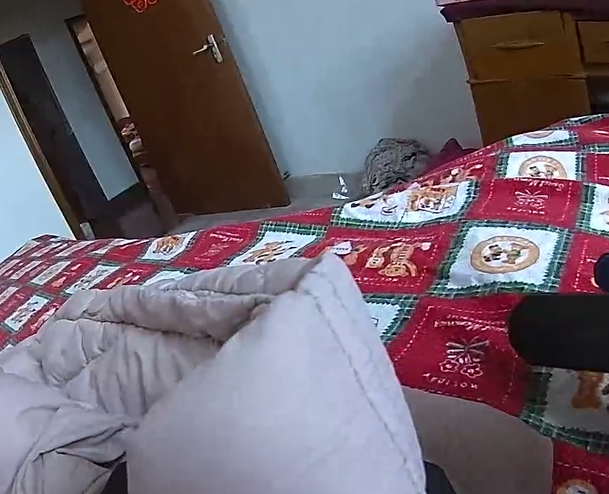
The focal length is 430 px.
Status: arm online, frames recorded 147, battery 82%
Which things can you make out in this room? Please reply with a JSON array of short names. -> ["patterned bedspread", "pale padded garment or quilt", "door", "wooden drawers", "bundle on the floor", "wall"]
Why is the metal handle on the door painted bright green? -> The door handle isn't green; it's silver-coloured.
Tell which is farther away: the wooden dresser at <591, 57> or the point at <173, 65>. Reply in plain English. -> My answer is the point at <173, 65>.
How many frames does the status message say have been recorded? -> 147 frames
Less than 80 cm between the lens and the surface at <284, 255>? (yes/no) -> yes
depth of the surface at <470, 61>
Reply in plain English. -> 100.2 cm, roughly.
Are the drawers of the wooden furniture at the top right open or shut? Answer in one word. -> Shut
